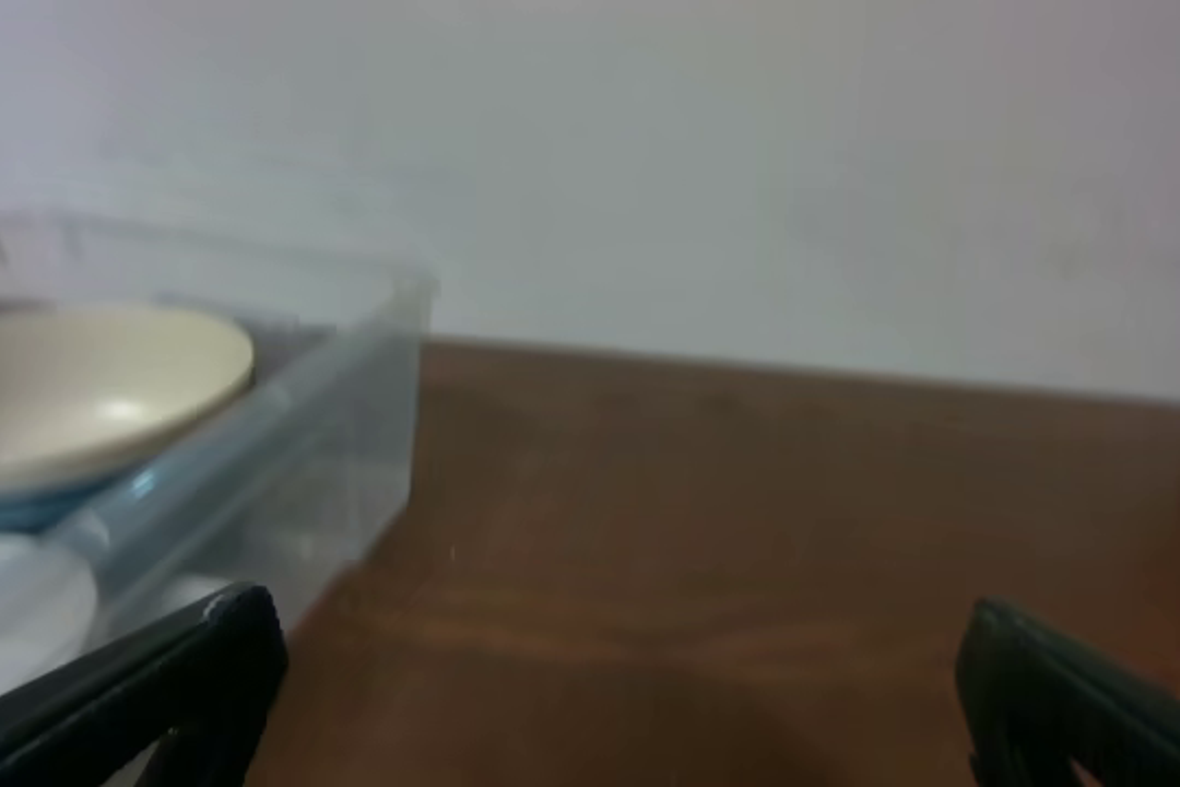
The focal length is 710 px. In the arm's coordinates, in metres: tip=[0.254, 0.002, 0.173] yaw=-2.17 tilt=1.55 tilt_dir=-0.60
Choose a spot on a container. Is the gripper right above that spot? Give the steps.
Container: at (263, 503)
Spot straight below the gripper: below the image
Gap right in the image ≈ -0.131 m
Gap up in the image ≈ 0.154 m
Image right, in the arm's axes = (cos(yaw), sin(yaw)) = (cos(-2.17), sin(-2.17)) = (-0.564, -0.826)
Image up, in the arm's axes = (-sin(yaw), cos(yaw)) = (0.826, -0.564)
Move = gap right * image right + gap up * image up = -0.131 * (-0.564, -0.826) + 0.154 * (0.826, -0.564) = (0.201, 0.021) m
Target = tip + move = (0.254, 0.002) + (0.201, 0.021) = (0.455, 0.023) m
Distance to move = sqrt(0.201^2 + 0.021^2) = 0.202 m
Lined up (within 0.02 m)? 0.202 >= 0.02, so no
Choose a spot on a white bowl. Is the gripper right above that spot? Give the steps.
White bowl: at (60, 390)
Spot straight below the gripper: below the image
Gap right in the image ≈ -0.303 m
Gap up in the image ≈ 0.281 m
Image right, in the arm's axes = (cos(yaw), sin(yaw)) = (cos(-2.17), sin(-2.17)) = (-0.564, -0.826)
Image up, in the arm's axes = (-sin(yaw), cos(yaw)) = (0.826, -0.564)
Move = gap right * image right + gap up * image up = -0.303 * (-0.564, -0.826) + 0.281 * (0.826, -0.564) = (0.403, 0.092) m
Target = tip + move = (0.254, 0.002) + (0.403, 0.092) = (0.657, 0.094) m
Distance to move = sqrt(0.403^2 + 0.092^2) = 0.413 m
Lined up (within 0.02 m)? 0.413 >= 0.02, so no
